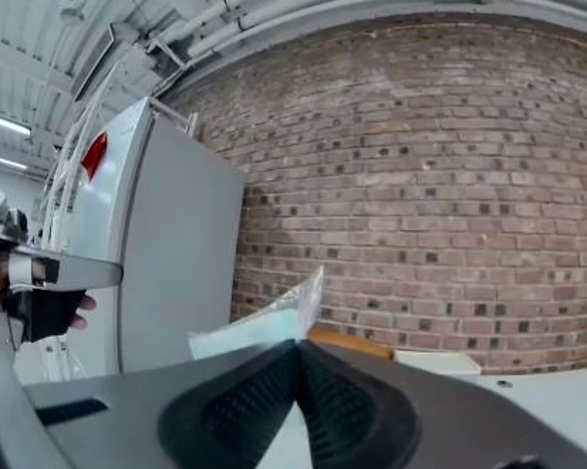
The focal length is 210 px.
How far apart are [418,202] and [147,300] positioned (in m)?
0.96

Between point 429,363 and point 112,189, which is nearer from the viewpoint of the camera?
point 112,189

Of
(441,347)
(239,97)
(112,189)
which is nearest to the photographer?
(112,189)

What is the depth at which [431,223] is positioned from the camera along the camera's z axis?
696 millimetres

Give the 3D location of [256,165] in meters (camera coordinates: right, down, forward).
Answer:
(-0.191, -0.355, 1.072)

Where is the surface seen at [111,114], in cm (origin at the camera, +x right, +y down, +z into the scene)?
(-112.4, -73.7, 99.3)

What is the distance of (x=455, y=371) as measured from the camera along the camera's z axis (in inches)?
18.29

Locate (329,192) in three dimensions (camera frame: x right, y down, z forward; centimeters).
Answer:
(14.8, -17.5, 88.1)

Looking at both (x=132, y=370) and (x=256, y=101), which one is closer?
(x=132, y=370)

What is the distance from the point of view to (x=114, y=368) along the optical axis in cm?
43.2

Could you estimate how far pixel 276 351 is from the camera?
0.10 m

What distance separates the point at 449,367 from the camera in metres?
0.49

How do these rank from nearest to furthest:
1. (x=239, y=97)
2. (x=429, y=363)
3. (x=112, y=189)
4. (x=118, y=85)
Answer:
1. (x=112, y=189)
2. (x=429, y=363)
3. (x=118, y=85)
4. (x=239, y=97)

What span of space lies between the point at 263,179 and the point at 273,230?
0.27 metres

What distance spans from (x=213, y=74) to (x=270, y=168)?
3.982ft

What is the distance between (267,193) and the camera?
101.2cm

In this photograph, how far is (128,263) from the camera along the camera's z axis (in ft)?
1.65

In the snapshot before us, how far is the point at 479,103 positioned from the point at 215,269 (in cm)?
132.2

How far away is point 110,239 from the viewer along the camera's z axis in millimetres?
454

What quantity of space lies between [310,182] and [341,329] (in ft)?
2.03

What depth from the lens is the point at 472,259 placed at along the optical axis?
2.021 feet

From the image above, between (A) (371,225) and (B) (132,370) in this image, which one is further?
(A) (371,225)

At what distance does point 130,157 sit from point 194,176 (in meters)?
0.24
